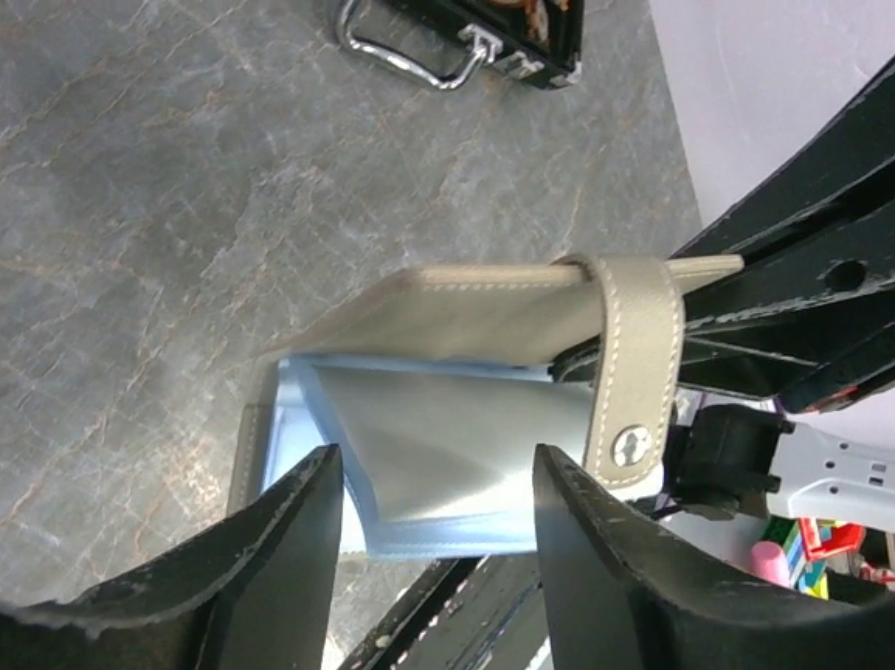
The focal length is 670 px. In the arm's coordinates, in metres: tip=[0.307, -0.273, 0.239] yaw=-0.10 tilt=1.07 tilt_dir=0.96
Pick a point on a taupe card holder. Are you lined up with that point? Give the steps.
Taupe card holder: at (497, 317)
Where the gripper would land if lowered vertically: (403, 452)
Offset right in the image ≈ 0.019 m
Offset up in the image ≈ 0.032 m
Image right, in the arm's axes = (cos(yaw), sin(yaw)) = (cos(-0.10), sin(-0.10)) = (0.995, -0.100)
Image up, in the arm's axes = (-sin(yaw), cos(yaw)) = (0.100, 0.995)
Move = offset right × image right + offset up × image up = 0.019 × (0.995, -0.100) + 0.032 × (0.100, 0.995) = (0.022, 0.030) m
Target = tip + move = (0.307, -0.273) + (0.022, 0.030) = (0.329, -0.243) m
Length of the move = √(0.022² + 0.030²) = 0.037 m
Lined up (within 0.02 m)? 0.037 ≥ 0.02, so no
